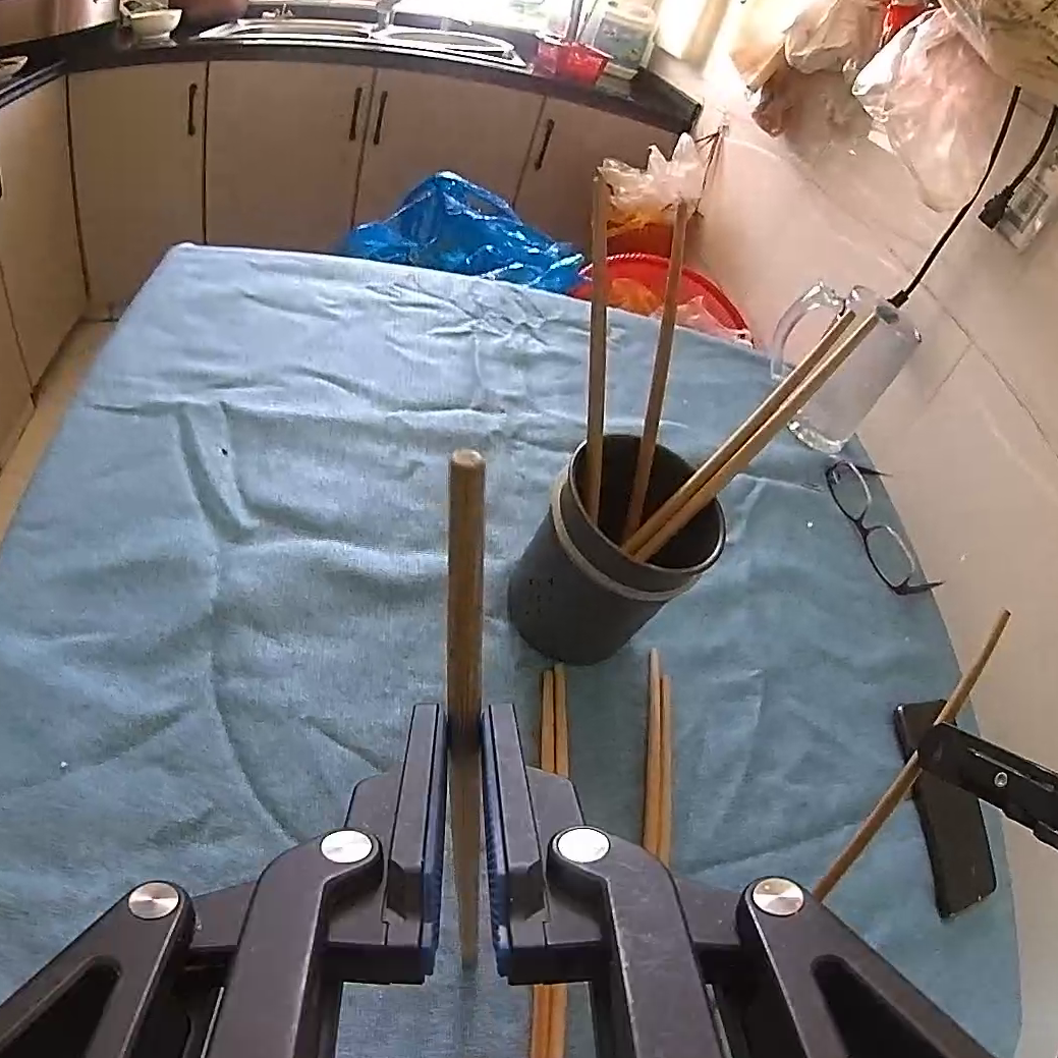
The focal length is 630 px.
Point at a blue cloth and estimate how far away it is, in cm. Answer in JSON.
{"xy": [206, 637], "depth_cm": 29.2}
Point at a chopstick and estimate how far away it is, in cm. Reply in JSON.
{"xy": [670, 316], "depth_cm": 26.7}
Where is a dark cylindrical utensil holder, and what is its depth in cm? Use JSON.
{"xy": [579, 596], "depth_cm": 28.6}
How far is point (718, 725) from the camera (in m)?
0.331
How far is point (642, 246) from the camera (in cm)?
112.8
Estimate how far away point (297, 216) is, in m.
1.278
